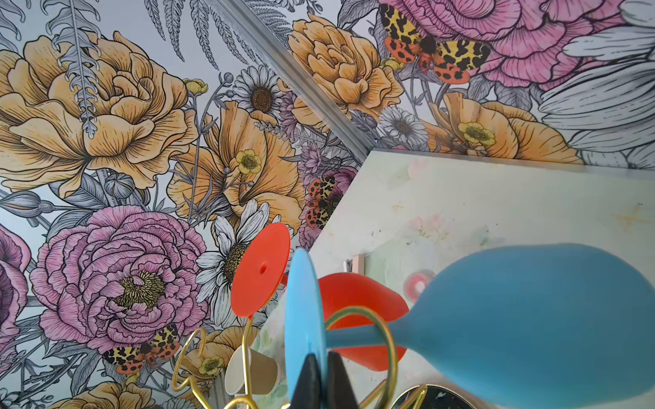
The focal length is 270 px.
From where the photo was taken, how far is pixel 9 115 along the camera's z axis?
0.449m

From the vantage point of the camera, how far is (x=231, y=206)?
66.1 cm

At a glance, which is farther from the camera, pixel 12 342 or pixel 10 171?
pixel 12 342

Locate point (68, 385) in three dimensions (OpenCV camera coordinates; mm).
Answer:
(-586, 382, 567)

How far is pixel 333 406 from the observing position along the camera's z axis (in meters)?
0.066

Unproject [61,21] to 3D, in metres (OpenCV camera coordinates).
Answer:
(-0.457, -0.295, 0.460)

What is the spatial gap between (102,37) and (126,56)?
0.134 feet

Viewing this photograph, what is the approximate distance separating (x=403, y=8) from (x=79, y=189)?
0.641m

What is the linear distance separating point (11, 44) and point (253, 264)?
586 millimetres

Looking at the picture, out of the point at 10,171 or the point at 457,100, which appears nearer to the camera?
the point at 457,100

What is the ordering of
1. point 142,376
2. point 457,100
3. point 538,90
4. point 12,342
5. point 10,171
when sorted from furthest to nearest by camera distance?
1. point 142,376
2. point 12,342
3. point 10,171
4. point 457,100
5. point 538,90

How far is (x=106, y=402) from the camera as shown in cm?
61.2

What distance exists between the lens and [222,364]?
0.735m

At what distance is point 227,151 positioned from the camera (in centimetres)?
63.0

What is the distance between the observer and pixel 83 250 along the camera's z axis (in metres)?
0.533

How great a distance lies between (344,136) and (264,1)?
34.9 cm

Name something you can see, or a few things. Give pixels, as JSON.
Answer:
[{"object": "blue wine glass", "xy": [544, 326]}]

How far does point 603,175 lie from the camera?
34.9 cm
